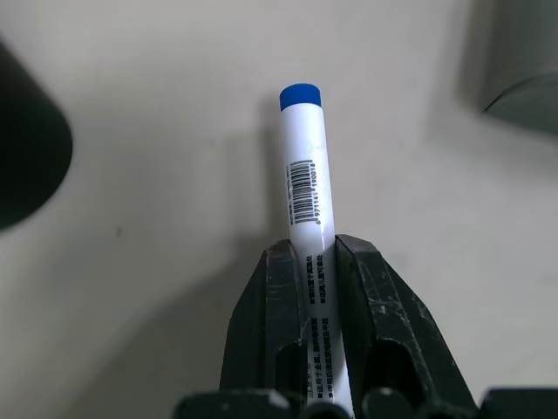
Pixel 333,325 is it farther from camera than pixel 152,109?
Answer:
Nope.
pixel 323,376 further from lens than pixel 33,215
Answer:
Nope.
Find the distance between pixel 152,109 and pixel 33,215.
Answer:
Around 2.1 in.
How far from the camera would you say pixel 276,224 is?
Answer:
Around 4.5 in.
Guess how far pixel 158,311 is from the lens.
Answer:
Around 4.0 in.
